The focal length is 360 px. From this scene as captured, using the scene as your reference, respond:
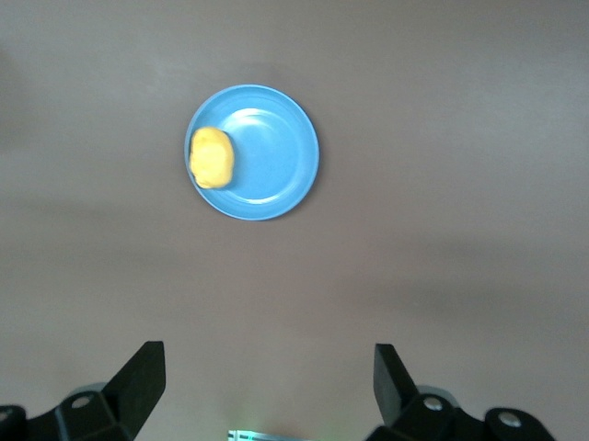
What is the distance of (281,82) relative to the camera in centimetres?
52.7

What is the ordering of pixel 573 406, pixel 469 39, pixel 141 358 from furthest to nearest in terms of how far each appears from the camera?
pixel 573 406 > pixel 469 39 > pixel 141 358

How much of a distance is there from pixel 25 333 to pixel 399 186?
0.712 meters

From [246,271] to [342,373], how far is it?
0.808 feet

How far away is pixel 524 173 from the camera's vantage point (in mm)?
531

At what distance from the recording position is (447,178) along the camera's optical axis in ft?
1.772

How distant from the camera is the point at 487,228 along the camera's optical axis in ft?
1.809

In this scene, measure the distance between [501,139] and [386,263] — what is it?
0.251m

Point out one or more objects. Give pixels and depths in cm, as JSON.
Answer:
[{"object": "potato", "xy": [212, 159], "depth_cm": 51.0}]

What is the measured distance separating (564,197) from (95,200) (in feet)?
2.430

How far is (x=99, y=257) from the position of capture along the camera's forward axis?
606mm

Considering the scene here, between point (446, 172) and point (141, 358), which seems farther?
point (446, 172)

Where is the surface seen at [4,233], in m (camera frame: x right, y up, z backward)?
(-0.504, -0.021, -0.608)

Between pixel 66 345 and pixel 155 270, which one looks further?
pixel 66 345

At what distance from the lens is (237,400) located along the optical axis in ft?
2.114

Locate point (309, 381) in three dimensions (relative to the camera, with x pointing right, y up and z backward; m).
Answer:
(0.023, -0.282, -0.626)

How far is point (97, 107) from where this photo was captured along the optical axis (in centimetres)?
55.3

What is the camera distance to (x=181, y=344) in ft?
2.066
